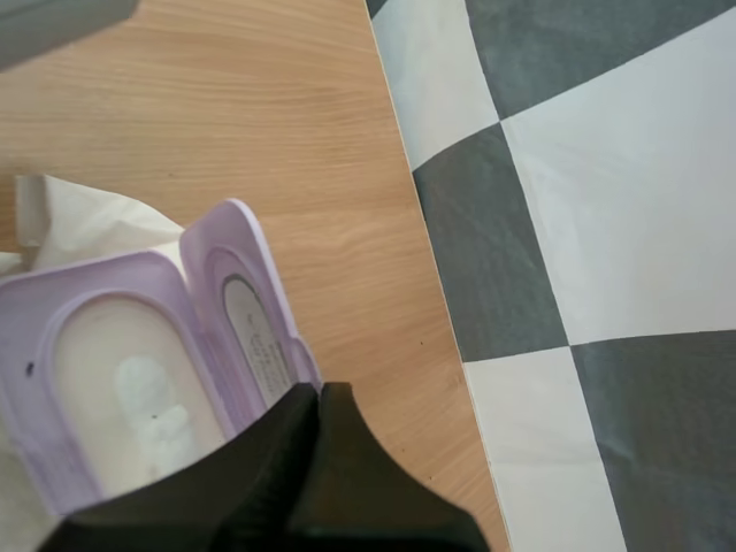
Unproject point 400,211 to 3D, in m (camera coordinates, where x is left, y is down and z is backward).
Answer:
(-0.022, -0.052, -0.330)

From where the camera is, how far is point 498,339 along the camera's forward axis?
1.046ft

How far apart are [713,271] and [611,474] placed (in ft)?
0.469

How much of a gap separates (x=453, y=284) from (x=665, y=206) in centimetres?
14.4

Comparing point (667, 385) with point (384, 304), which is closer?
point (667, 385)

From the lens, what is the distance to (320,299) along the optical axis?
27.4 centimetres

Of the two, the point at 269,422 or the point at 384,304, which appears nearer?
the point at 269,422

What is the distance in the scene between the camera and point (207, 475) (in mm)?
66

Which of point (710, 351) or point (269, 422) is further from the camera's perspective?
point (710, 351)

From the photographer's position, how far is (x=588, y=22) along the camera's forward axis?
0.250 meters

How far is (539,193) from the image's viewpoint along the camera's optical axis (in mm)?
285

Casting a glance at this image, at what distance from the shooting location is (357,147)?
31.6 cm

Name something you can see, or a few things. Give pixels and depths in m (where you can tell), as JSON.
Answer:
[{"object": "wipe", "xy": [155, 403]}, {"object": "bench", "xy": [231, 115], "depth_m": 0.262}]

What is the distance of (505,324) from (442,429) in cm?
8.6

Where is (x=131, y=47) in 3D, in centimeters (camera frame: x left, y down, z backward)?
(12.7, -12.4, -23.5)

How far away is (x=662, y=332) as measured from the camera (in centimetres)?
24.4

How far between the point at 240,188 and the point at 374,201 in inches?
3.84

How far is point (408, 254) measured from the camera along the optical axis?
1.070 ft
